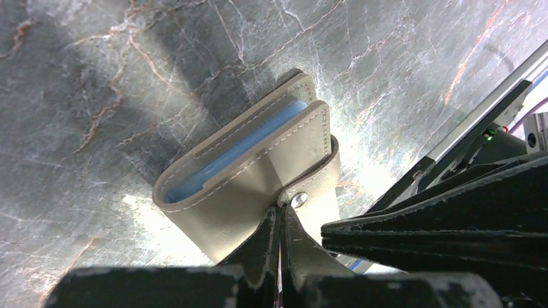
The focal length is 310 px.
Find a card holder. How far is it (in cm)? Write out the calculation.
Pixel: (223, 199)
Endpoints: (180, 228), (329, 122)
Size in the image = √((329 - 180)² + (228 - 122)²) = 183 px
Physical size ≈ 7.3 cm
Depth = focal length × physical size / size in the image = 310 × 7.3 / 183 = 12.4 cm
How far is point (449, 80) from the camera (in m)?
0.23
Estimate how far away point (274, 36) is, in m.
0.11
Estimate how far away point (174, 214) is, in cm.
10.7
